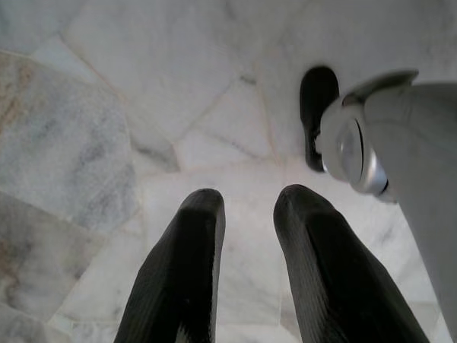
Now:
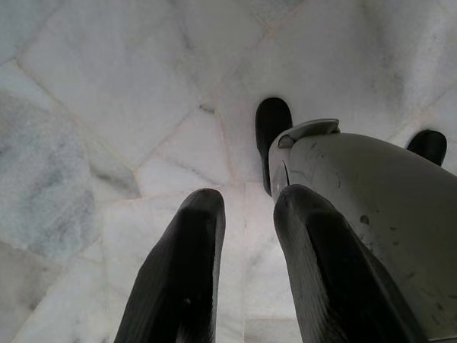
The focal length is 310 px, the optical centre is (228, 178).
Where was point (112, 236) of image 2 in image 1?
[152, 210]
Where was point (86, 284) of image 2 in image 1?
[127, 256]
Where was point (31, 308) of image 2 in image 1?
[76, 277]
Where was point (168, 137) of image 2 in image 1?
[208, 110]
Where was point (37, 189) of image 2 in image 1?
[81, 163]
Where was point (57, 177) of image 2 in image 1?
[99, 151]
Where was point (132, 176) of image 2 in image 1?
[172, 149]
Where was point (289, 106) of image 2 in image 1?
[336, 75]
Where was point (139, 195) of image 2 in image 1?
[178, 169]
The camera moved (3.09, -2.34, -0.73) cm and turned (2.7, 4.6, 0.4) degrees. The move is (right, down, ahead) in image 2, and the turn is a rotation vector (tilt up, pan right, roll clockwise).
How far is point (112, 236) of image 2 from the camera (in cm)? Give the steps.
In image 1: (152, 210)
Lens distortion: small
Without the rotation = (152, 210) rotated by (-2.7, -4.6, -0.4) degrees = (125, 226)
Disparity in x = 125 - 112 = 13 px
Pixels from centre = 125 - 228 = -103 px
Depth = (focal length × move right - pixels from centre × move ahead) / disparity = (310 × 3.09 - (-103) × (-0.73)) / 13 = (957.9 - 75.19) / 13 = 882.71 / 13 = 67.9 cm
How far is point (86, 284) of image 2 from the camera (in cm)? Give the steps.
In image 1: (127, 256)
Lens distortion: small
Without the rotation = (127, 256) rotated by (-2.7, -4.6, -0.4) degrees = (98, 275)
Disparity in x = 98 - 86 = 12 px
Pixels from centre = 98 - 228 = -130 px
Depth = (focal length × move right - pixels from centre × move ahead) / disparity = (310 × 3.09 - (-130) × (-0.73)) / 12 = (957.9 - 94.9) / 12 = 863 / 12 = 71.9 cm
